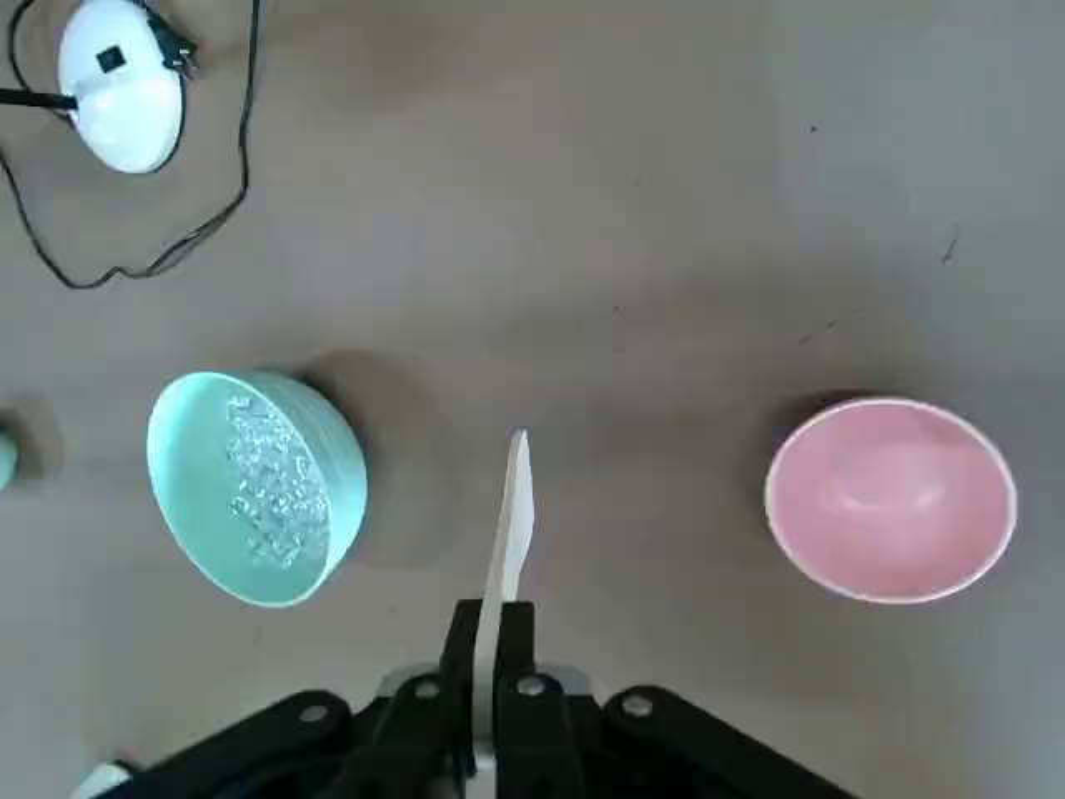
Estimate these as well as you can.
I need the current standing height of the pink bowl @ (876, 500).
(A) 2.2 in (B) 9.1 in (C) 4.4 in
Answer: A
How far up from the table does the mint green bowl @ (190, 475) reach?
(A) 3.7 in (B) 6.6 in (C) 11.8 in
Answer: A
